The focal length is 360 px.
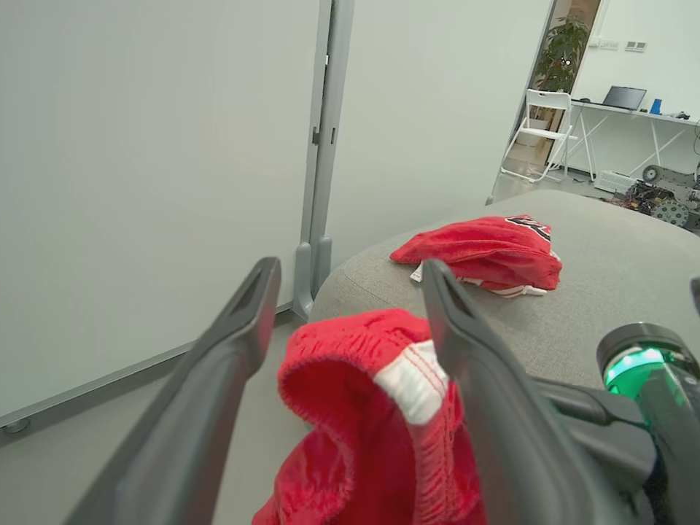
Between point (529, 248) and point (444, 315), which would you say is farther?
point (529, 248)

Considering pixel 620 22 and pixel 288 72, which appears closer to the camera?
pixel 288 72

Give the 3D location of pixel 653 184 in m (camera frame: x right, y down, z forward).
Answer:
(2.164, -0.553, 2.488)

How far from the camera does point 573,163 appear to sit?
3.489m

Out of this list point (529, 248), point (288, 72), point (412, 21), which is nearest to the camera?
point (529, 248)

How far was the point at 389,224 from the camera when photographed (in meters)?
1.052

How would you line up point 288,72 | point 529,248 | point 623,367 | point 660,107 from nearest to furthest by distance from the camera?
point 623,367
point 529,248
point 288,72
point 660,107

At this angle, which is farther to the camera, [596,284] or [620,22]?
[620,22]

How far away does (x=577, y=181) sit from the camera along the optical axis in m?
3.431

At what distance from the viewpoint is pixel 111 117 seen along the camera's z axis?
45.3 cm

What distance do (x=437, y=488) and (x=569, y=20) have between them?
13.993 feet

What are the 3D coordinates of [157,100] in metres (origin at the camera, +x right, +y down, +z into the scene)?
(-0.275, -0.232, 0.486)

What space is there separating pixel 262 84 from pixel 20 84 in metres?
0.334

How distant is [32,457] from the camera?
1.735 ft

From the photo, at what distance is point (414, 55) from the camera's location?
0.824 metres

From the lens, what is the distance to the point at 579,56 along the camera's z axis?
10.511 feet

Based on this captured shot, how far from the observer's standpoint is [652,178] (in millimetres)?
2492

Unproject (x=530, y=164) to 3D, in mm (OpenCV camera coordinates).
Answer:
(1848, -1005, 3617)

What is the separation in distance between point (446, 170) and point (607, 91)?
10.009 feet

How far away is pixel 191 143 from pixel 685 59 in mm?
3817

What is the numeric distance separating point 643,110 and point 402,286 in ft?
11.978

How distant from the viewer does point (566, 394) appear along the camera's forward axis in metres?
0.142

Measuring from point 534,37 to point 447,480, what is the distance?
1525mm
